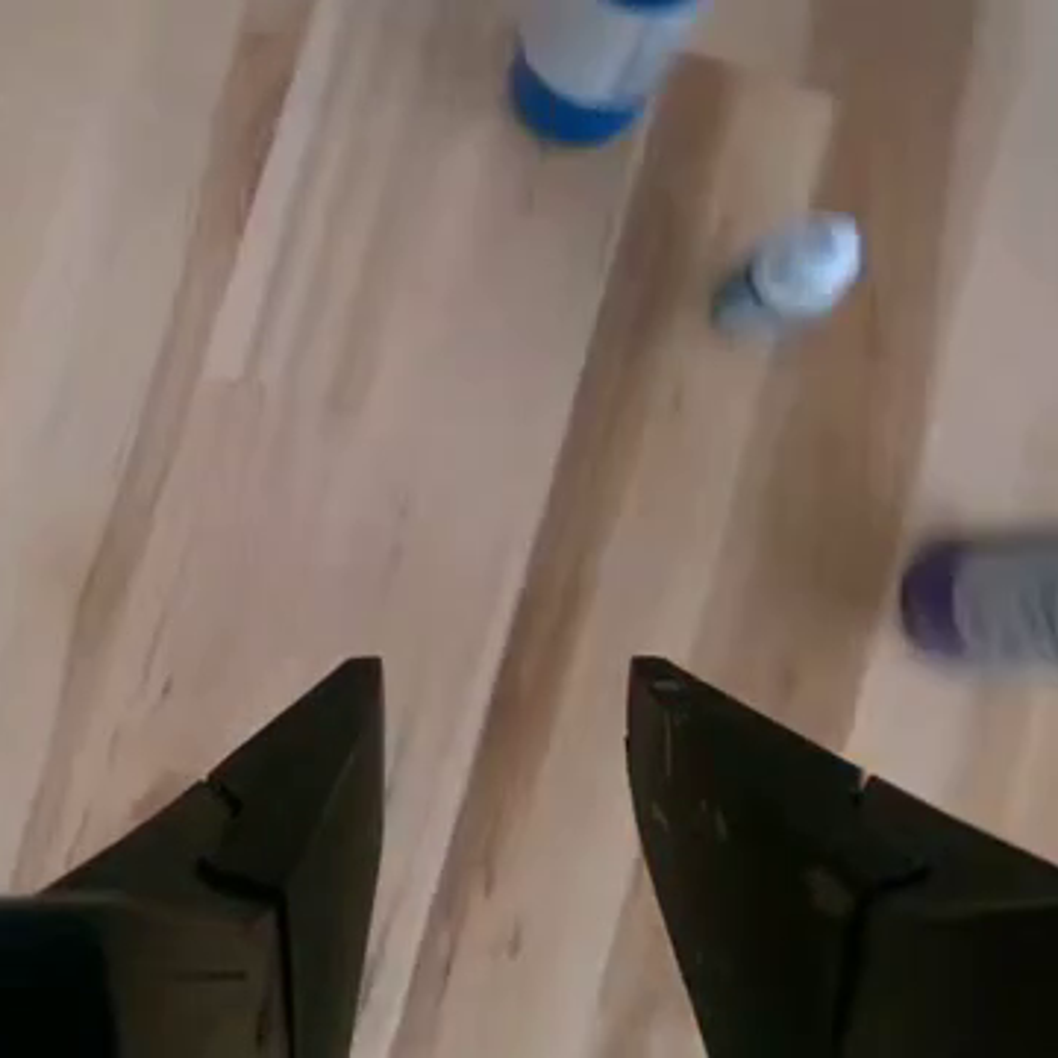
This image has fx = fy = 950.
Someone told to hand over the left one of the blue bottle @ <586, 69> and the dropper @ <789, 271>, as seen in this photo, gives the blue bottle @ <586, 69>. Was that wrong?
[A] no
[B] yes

A

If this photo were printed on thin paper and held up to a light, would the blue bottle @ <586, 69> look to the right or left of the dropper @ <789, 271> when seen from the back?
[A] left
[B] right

B

